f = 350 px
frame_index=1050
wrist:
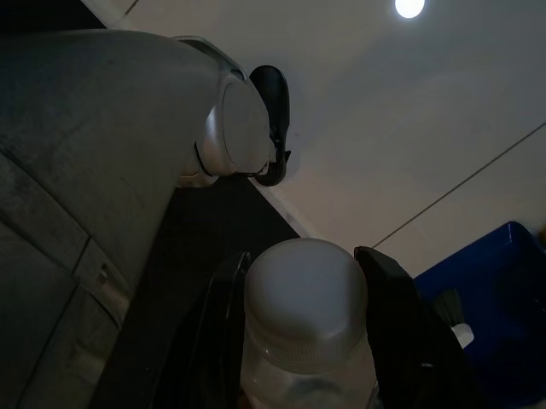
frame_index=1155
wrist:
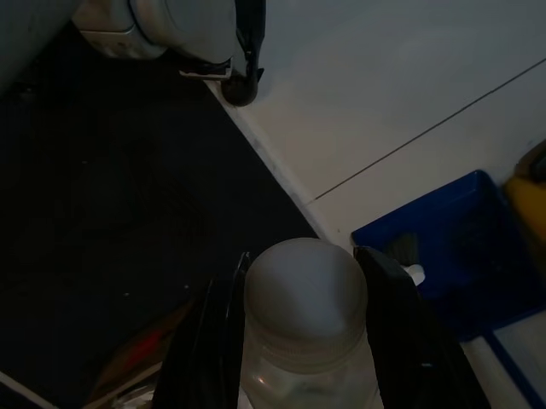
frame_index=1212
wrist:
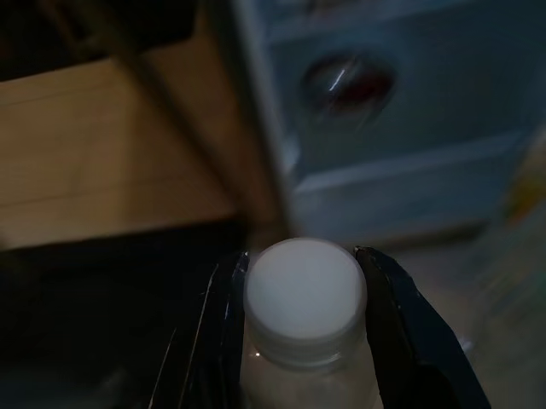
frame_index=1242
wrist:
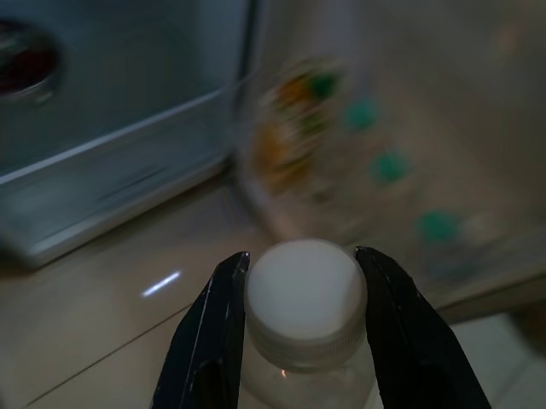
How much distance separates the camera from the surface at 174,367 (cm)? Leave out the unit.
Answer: 6.6
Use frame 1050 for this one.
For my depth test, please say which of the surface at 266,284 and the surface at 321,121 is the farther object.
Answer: surface at 321,121
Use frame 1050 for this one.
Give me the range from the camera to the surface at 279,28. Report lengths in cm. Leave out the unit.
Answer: 53.5
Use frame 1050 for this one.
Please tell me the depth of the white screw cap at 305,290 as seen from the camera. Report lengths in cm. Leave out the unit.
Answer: 9.4
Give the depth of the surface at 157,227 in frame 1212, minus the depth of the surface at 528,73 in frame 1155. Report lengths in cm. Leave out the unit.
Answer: 31.4
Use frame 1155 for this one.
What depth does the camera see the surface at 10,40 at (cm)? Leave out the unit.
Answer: 13.9
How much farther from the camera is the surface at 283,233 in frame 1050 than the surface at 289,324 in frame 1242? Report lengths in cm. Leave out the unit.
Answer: 55.4
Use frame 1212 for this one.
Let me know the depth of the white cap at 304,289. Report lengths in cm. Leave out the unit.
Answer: 8.8
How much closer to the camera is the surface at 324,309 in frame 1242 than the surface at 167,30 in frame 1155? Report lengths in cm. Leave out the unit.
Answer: 13.9
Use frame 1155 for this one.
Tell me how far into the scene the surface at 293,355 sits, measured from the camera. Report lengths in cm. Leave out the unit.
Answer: 9.1
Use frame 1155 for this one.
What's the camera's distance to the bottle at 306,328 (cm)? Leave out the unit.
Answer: 8.7
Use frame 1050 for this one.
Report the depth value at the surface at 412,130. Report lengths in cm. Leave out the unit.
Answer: 56.7
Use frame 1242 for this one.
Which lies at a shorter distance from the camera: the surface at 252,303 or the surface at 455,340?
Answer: surface at 455,340
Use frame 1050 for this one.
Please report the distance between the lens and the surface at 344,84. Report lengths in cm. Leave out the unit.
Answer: 55.5
